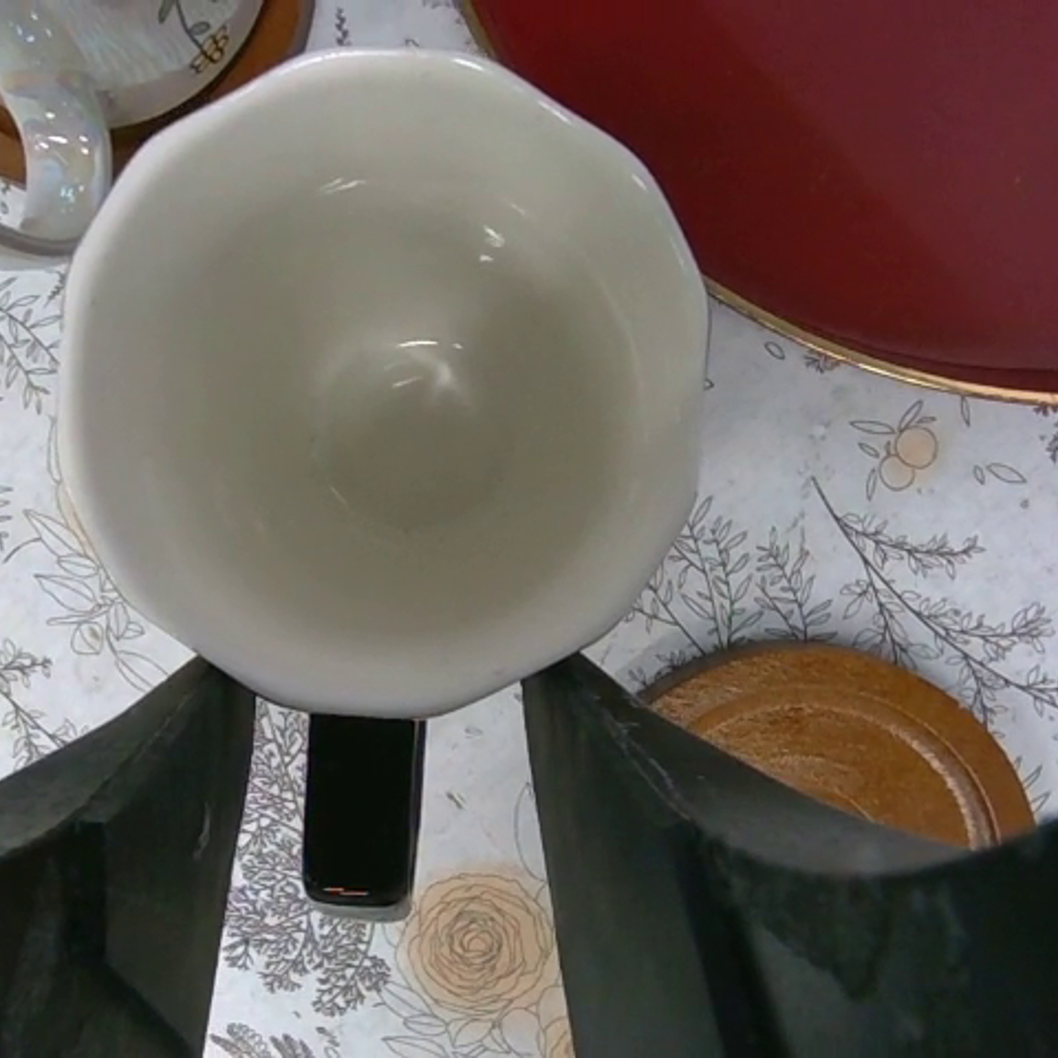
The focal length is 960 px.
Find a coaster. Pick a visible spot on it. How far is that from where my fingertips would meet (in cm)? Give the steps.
Where the fingertips would meet: at (387, 657), depth ≈ 14.9 cm
Coaster: at (814, 710), depth ≈ 22.4 cm
Forward = object depth − fingertip depth = 22.4 − 14.9 = 7.5 cm
Right of the fingertips ≈ 10.0 cm
Down from the fingertips ≈ 2.2 cm
Straight-line distance = √(forward² + right² + down²) = √(7.5² + 10.0² + 2.2²) = 12.7 cm
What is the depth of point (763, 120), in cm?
22.1
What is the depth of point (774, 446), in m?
0.231
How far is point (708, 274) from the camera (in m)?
0.212
